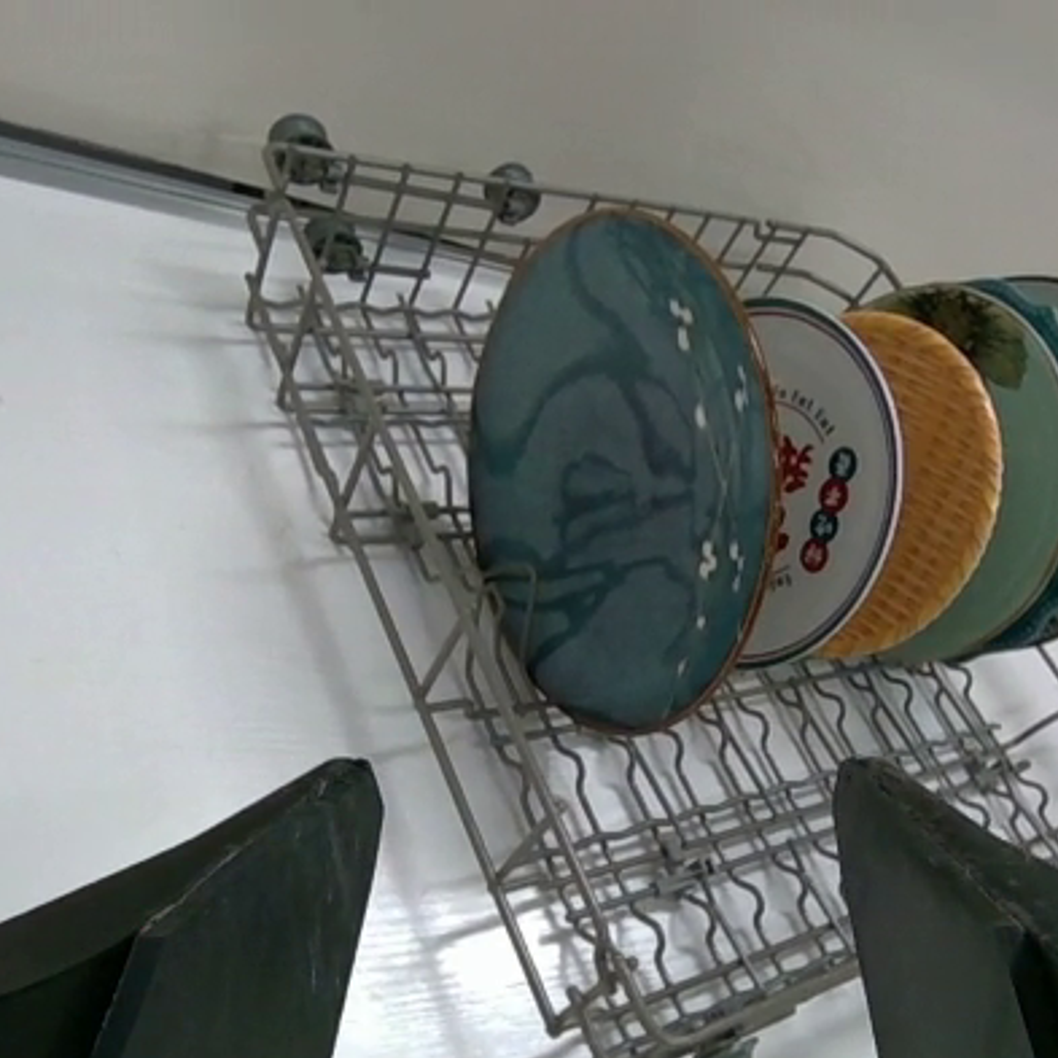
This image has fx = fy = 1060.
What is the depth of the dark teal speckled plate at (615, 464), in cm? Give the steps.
True size ≈ 20.8 cm
Edges: (621, 211), (621, 733)
Size in the image = 733 − 211 = 522 px
Distance = focal length × true size / size in the image = 1060 × 20.8 / 522 = 42.2 cm
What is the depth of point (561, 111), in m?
0.620
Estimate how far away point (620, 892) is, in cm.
45.7
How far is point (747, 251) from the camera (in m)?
0.713
